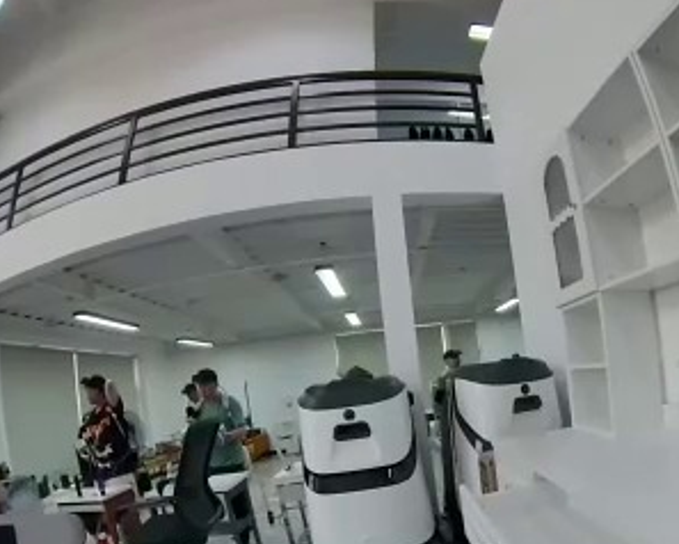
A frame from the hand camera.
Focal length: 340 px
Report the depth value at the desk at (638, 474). The desk at (638, 474) sits about 45.7 centimetres away.
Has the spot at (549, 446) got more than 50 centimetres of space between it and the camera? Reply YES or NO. YES
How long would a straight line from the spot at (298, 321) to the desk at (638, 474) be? Roughly 489.9 centimetres.
